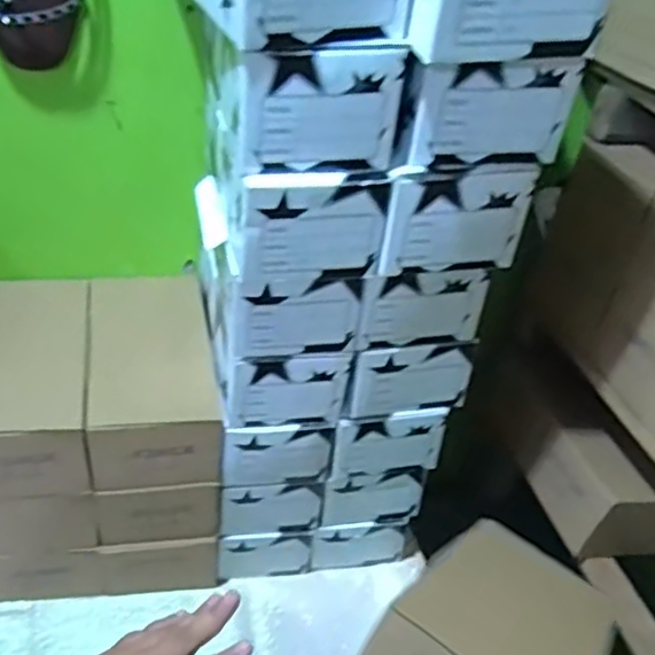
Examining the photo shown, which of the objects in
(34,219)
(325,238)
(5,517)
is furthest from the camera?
(34,219)

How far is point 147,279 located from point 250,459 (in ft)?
0.96

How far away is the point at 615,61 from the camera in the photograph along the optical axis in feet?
2.54

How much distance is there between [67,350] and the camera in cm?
75.7

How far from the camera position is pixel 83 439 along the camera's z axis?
66.5cm

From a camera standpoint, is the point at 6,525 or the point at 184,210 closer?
the point at 6,525

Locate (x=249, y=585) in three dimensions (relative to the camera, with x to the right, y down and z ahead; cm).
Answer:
(-10.3, 33.9, 87.7)

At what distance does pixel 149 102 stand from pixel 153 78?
27mm

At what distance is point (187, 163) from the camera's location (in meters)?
0.83

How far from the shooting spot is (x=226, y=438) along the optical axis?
0.72 metres

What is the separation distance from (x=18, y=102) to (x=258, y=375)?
0.39 meters

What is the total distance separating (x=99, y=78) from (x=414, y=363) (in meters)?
0.45

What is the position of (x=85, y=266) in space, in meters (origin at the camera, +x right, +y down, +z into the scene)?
(-0.309, -0.076, 0.861)

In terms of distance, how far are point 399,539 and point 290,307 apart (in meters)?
0.40

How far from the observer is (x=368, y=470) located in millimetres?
804

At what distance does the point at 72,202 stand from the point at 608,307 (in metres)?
0.62

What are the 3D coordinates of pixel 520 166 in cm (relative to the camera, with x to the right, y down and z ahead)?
(15.1, -12.7, 60.8)

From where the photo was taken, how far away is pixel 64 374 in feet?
2.37

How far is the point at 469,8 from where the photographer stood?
1.613 ft

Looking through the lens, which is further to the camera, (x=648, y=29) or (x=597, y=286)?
(x=597, y=286)

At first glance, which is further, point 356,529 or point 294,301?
point 356,529

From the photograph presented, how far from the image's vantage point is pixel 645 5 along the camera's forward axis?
749 mm

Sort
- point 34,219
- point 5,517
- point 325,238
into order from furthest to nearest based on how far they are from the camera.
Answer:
point 34,219 > point 5,517 > point 325,238
